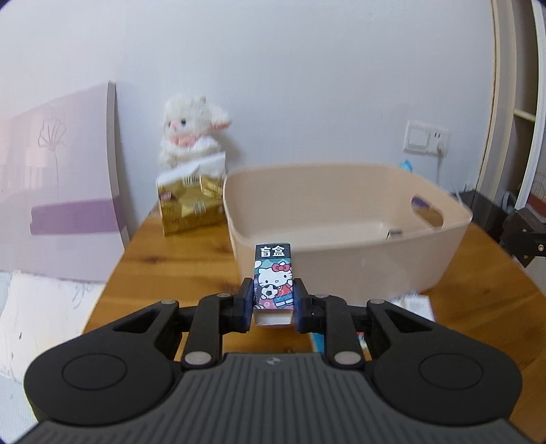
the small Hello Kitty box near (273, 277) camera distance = 14.7 centimetres.
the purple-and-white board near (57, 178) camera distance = 49.4 centimetres.
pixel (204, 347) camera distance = 6.5 centimetres.
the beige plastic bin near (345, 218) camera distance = 42.3 centimetres.
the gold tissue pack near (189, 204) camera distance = 41.4 centimetres.
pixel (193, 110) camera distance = 46.6 centimetres.
